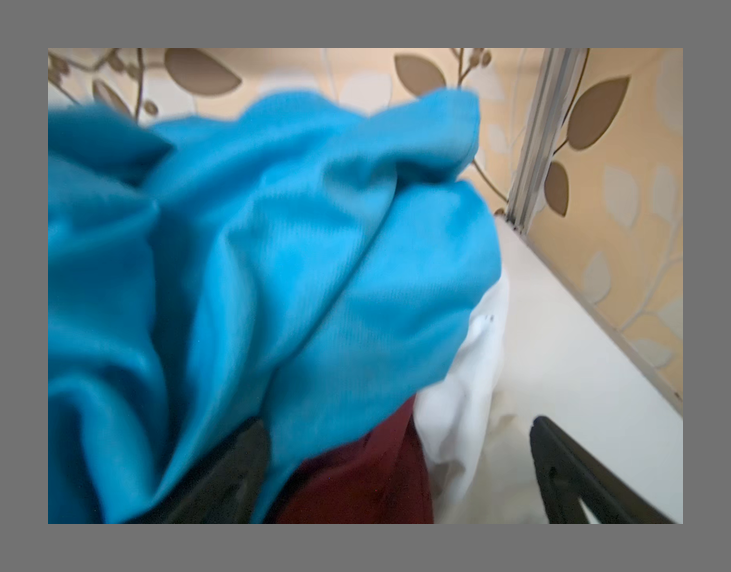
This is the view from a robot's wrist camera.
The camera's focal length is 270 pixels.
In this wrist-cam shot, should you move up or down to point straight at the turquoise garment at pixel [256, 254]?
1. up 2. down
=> 1
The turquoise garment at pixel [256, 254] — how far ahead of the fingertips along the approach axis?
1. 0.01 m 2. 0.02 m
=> 2
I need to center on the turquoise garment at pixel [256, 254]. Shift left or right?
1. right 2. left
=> 2
